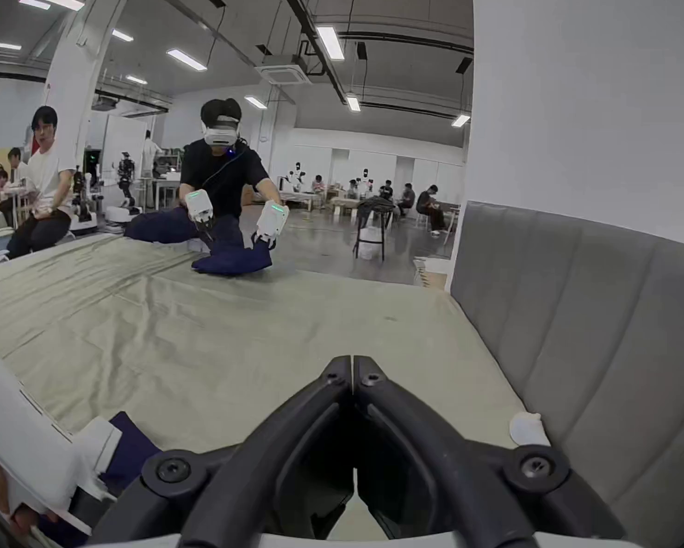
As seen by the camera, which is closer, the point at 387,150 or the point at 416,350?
the point at 416,350

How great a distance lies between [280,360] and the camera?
20.70 inches

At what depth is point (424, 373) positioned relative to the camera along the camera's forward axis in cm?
52.9

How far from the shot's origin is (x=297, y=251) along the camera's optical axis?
3.36m

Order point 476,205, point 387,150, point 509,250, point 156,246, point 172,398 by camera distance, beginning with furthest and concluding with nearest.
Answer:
point 387,150 → point 156,246 → point 476,205 → point 509,250 → point 172,398

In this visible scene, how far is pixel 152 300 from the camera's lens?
2.092ft

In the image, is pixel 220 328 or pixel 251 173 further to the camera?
pixel 251 173

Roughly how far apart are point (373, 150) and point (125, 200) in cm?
628.9

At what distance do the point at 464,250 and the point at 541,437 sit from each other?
2.289 feet

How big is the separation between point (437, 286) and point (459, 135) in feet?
21.43

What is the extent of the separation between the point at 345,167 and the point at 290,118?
2335mm

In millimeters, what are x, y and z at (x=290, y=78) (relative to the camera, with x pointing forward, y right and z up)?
(4786, -1239, 4388)

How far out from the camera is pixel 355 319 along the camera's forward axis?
0.74 meters

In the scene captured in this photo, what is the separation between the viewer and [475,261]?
78.2 centimetres

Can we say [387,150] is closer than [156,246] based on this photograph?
No

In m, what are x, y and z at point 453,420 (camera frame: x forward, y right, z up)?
(0.401, 0.194, -0.267)

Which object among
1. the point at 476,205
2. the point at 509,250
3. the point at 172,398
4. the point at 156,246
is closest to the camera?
the point at 172,398

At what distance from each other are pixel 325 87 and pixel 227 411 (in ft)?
27.98

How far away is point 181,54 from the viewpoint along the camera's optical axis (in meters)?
3.44

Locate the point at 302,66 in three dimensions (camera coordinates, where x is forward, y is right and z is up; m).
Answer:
(4.410, -0.901, 4.370)

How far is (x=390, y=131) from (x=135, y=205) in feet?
22.06

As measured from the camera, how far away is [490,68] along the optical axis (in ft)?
2.93

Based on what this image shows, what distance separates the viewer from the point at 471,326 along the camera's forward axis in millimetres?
745
